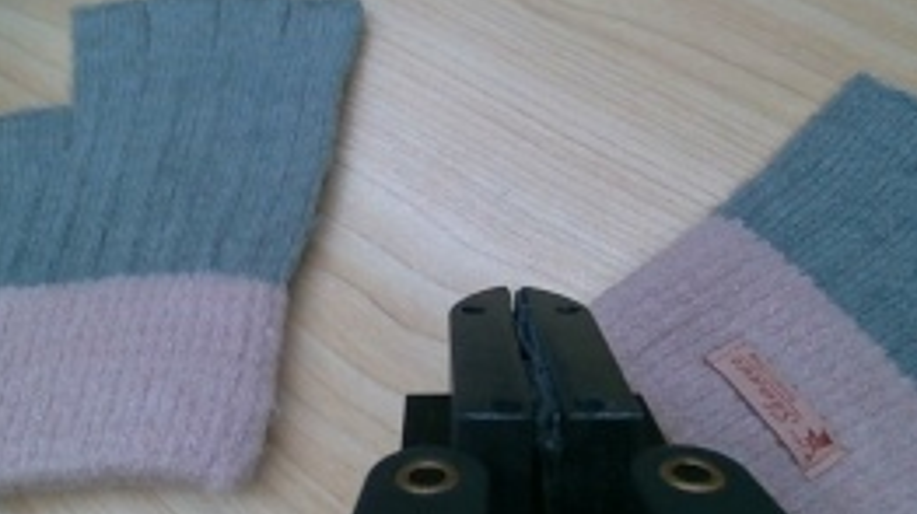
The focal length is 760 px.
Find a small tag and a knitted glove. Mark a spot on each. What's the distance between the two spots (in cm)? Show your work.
Small tag: pixel (747, 372), depth ≈ 17.8 cm
Knitted glove: pixel (145, 187), depth ≈ 20.3 cm
Difference across the image ≈ 15.9 cm
Depth difference = 20.3 − 17.8 = 2.5 cm
Total distance = √(difference across the image² + depth difference²) = √(15.9² + 2.5²) = 16.1 cm
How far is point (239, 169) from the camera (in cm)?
20.4
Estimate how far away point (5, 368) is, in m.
0.179
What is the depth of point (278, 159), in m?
0.207
